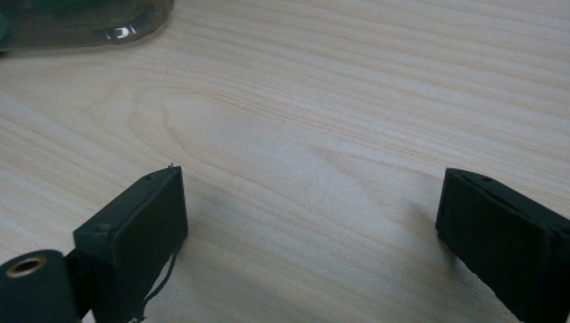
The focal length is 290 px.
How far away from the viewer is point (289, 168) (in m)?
0.12

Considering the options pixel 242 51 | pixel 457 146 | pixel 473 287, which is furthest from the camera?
pixel 242 51

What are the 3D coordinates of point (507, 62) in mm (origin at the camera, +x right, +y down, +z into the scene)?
(107, -47, 140)

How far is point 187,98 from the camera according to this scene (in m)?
0.13

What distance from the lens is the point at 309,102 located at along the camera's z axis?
129 mm

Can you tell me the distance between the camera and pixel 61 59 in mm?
143

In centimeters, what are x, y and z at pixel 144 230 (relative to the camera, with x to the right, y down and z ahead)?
(-3.1, 1.5, 6.4)

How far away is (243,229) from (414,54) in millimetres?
116

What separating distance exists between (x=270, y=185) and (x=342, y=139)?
0.116 feet

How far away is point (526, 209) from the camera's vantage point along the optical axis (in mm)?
64

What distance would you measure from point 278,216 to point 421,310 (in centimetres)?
5.5

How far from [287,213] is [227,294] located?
3.3 centimetres

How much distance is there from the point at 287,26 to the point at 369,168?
8.9cm

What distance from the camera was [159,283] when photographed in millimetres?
95

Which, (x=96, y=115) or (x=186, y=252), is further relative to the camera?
(x=96, y=115)

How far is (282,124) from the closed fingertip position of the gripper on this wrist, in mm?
27

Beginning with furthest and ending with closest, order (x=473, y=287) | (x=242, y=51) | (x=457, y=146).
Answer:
1. (x=242, y=51)
2. (x=457, y=146)
3. (x=473, y=287)

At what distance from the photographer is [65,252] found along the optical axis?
9.8cm

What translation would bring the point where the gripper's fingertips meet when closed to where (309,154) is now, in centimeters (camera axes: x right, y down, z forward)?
(0.1, -0.9, 0.5)

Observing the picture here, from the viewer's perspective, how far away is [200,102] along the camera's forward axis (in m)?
0.13

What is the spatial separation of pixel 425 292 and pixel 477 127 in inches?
2.89

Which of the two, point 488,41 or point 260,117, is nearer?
point 260,117

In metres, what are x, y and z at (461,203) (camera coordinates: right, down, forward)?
(0.048, 0.012, 0.079)

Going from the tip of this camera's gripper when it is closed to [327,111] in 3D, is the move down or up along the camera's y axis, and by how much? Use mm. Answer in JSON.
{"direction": "up", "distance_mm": 28}

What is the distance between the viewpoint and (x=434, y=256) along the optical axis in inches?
3.90

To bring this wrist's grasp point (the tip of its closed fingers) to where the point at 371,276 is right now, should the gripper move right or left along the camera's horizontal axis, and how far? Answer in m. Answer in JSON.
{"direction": "right", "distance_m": 0.020}
